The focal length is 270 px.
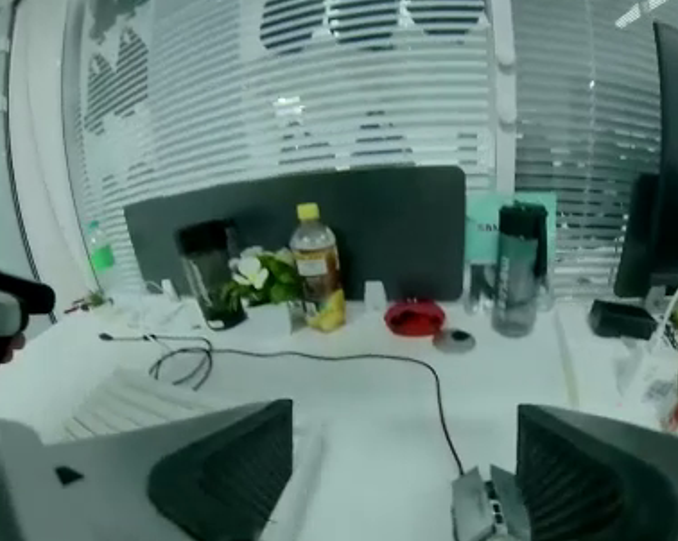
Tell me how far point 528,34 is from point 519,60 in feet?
0.174

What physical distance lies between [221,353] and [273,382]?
0.132 meters

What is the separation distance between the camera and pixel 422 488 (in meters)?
0.193

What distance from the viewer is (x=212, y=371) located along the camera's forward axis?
0.401 metres

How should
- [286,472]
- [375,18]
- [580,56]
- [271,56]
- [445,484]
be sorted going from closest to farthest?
[286,472]
[445,484]
[580,56]
[375,18]
[271,56]

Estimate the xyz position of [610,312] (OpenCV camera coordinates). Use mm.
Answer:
(352, 58, 241)

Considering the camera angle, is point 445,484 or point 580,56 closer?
point 445,484

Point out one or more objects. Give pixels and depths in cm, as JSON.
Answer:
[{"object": "desk", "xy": [356, 402], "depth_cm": 30.7}]

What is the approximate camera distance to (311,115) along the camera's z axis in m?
0.485

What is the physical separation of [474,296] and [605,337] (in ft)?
0.712

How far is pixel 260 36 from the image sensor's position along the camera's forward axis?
46.9cm

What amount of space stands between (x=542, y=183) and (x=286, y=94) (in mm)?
511

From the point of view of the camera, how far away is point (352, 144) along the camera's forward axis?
0.473 metres

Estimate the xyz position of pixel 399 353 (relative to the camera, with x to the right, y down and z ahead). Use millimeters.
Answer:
(84, 122, 375)

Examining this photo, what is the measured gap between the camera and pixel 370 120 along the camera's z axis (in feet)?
1.479

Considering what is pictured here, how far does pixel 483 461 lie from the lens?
7.80 inches

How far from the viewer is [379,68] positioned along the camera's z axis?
418 mm

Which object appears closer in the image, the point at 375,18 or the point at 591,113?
the point at 591,113
